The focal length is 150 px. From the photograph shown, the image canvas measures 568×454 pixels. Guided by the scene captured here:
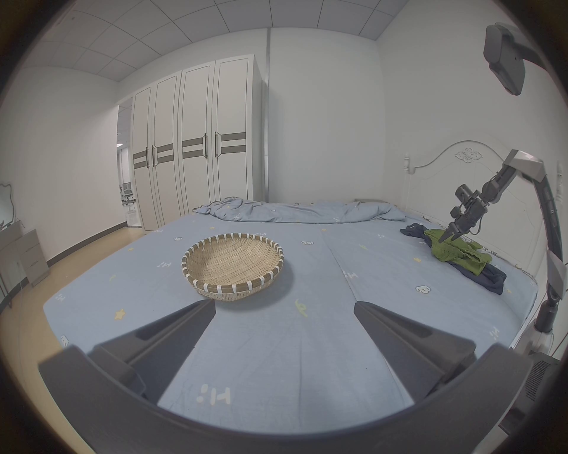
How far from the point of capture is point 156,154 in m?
1.262

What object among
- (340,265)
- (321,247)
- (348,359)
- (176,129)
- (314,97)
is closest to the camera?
(348,359)

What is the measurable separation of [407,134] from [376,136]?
1.785 feet

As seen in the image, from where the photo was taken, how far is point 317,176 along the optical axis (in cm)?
183.9

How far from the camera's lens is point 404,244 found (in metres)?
0.608

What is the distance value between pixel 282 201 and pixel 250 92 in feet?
4.181

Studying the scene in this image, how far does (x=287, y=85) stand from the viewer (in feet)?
4.772

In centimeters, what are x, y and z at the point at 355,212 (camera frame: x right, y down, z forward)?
(46.8, -9.2, 96.7)

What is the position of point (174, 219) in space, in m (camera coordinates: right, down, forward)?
(-1.270, -0.084, 1.524)

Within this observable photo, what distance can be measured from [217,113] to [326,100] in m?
1.284

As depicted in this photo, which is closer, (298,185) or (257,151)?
(257,151)

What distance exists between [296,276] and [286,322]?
158 mm

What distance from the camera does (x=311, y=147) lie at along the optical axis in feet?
5.672

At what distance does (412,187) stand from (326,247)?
1.290 metres

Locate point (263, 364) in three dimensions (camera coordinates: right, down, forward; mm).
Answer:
(-36, 224, 194)

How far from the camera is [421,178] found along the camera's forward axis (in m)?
1.053

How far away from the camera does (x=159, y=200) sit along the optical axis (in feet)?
4.729

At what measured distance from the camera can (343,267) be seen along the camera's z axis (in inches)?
18.41

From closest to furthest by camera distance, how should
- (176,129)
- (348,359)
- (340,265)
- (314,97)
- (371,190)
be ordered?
(348,359), (340,265), (176,129), (314,97), (371,190)

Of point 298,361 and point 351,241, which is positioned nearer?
point 298,361

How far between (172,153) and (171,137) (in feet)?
0.580

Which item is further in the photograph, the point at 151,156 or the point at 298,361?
the point at 151,156

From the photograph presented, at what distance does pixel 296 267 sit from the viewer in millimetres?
475
